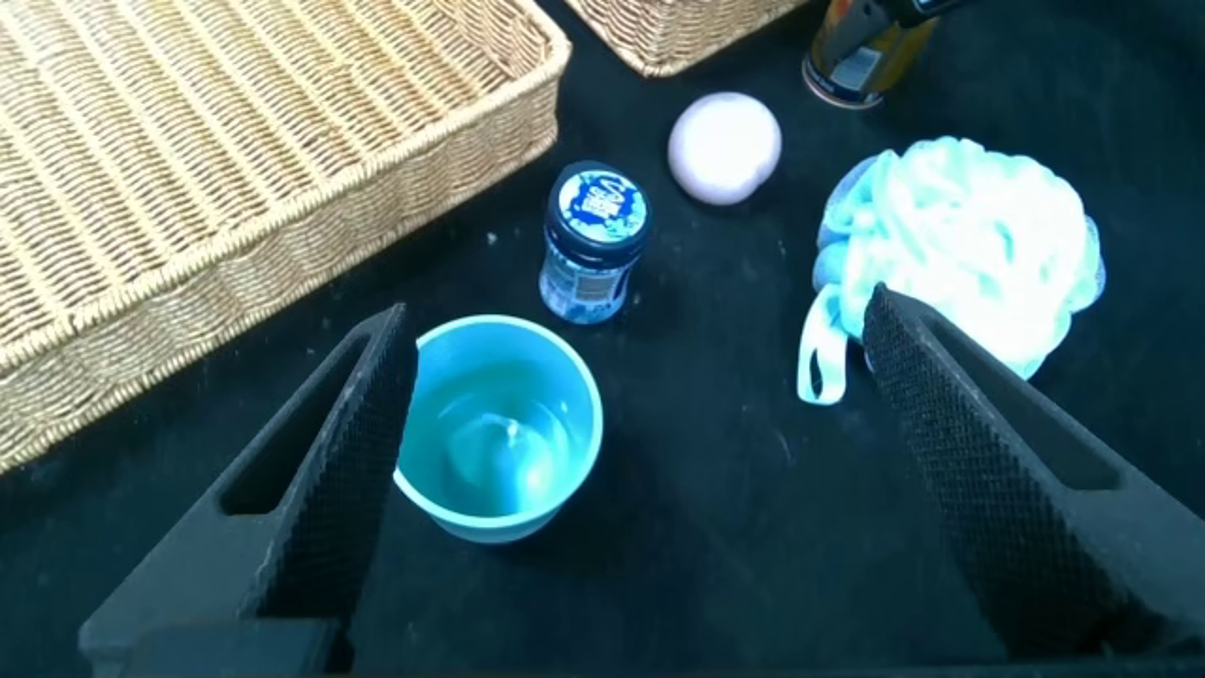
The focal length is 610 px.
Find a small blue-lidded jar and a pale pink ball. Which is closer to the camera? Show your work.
Small blue-lidded jar: at (594, 240), depth ≈ 27.2 cm
Pale pink ball: at (725, 145), depth ≈ 35.5 cm
Comparison: 27.2 < 35.5
Closer: small blue-lidded jar
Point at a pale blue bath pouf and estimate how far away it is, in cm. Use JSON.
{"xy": [961, 255], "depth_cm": 28.8}
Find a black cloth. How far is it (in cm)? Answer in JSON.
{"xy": [716, 547], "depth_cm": 29.7}
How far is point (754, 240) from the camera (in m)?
0.378
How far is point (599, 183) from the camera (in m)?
0.283
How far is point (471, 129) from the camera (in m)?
0.317
